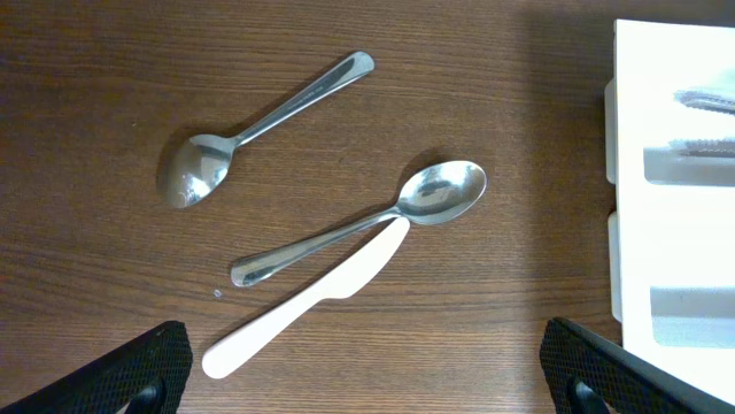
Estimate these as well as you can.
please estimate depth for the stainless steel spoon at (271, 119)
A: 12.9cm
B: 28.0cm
B

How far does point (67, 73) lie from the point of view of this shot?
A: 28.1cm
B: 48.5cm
A

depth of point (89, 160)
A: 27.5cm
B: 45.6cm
A

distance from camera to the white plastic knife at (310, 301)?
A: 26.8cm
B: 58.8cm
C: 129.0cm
A

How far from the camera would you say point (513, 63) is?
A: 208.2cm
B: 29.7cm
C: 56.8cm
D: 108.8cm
B

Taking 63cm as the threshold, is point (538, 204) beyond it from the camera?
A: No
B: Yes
A

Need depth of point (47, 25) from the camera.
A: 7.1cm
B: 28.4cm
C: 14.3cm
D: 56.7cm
B

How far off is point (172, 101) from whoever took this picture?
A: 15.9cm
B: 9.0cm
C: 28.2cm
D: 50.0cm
C

